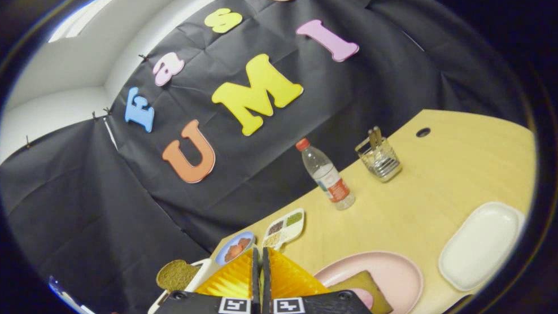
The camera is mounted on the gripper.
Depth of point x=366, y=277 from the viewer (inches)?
Estimated at 7.6 inches.
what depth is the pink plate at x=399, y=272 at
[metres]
The depth is 0.163 metres.
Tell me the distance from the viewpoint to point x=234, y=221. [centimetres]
Somewhere near 89.2 centimetres.
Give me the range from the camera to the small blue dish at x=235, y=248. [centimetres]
Estimated at 58.9 centimetres.
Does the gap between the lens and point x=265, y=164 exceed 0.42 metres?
yes
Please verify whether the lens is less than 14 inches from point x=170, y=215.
no
